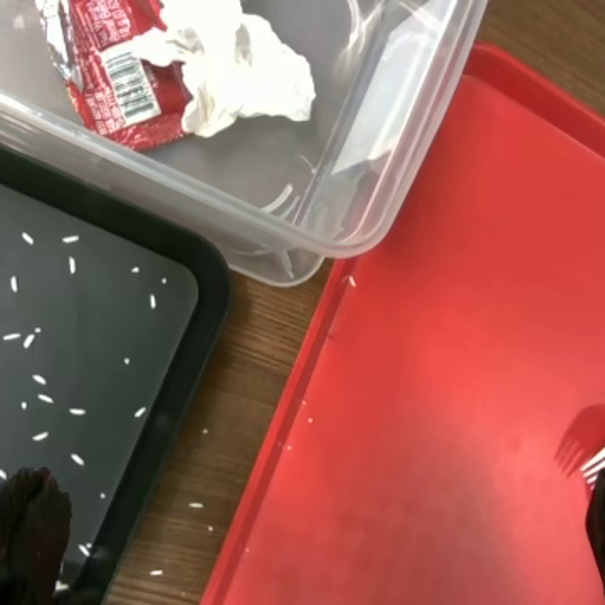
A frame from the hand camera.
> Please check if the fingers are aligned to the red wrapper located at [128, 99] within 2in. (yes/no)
no
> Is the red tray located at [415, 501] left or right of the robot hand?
right
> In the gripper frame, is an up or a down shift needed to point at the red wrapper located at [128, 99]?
up
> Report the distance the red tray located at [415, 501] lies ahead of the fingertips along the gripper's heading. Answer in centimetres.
~15.5cm
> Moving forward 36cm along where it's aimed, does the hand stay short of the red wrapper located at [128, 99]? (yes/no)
no
